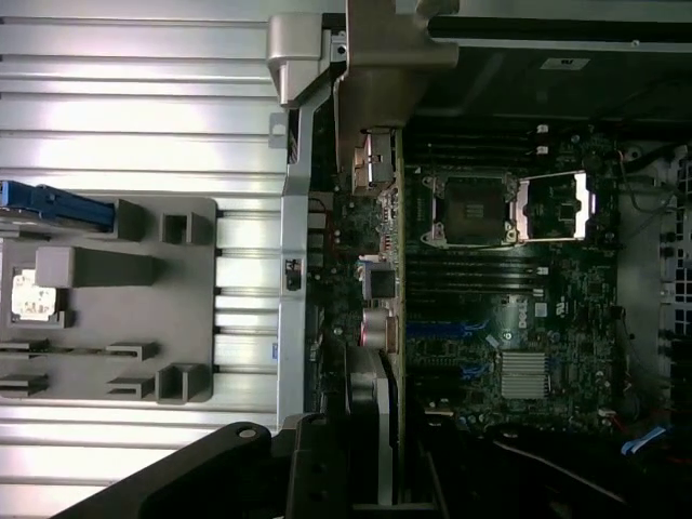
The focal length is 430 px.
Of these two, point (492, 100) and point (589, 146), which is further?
point (589, 146)

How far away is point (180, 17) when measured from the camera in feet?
1.453

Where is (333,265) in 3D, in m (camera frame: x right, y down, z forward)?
(-0.011, 0.001, 0.415)

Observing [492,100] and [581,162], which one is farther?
[581,162]

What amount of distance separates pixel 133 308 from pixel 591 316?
45.9 centimetres

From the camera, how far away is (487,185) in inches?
16.39

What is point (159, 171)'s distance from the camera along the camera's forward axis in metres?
0.441

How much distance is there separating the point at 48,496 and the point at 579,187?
60.2 centimetres

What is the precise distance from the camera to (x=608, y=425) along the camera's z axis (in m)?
0.411

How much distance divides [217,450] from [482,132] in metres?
0.402

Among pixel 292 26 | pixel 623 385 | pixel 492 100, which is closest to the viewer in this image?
pixel 292 26

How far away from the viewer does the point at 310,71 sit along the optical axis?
273mm

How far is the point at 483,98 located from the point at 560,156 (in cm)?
10.6

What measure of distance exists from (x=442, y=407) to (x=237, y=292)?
234 millimetres

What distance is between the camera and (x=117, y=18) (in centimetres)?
44.5

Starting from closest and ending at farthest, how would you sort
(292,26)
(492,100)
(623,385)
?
(292,26), (492,100), (623,385)

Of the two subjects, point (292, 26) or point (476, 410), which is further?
point (476, 410)

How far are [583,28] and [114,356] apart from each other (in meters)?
0.465

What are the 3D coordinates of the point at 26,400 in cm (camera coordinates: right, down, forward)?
(-33.2, 14.2, 43.9)

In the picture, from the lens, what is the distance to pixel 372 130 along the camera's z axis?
13.1 centimetres

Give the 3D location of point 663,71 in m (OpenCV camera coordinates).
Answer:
(0.231, -0.140, 0.306)

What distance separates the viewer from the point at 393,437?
0.115 meters

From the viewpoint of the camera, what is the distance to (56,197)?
31.8cm
